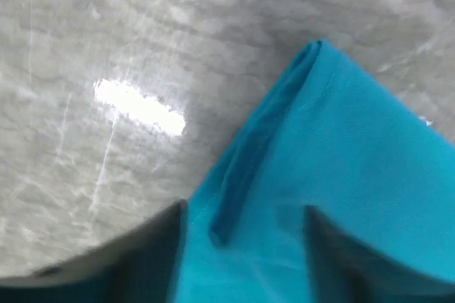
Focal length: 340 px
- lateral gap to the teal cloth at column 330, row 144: 1.6 inches right
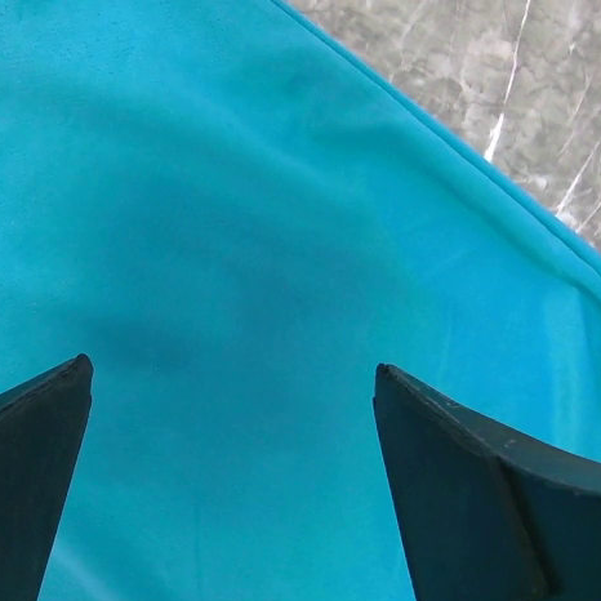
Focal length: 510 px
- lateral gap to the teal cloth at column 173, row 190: 1.1 inches left
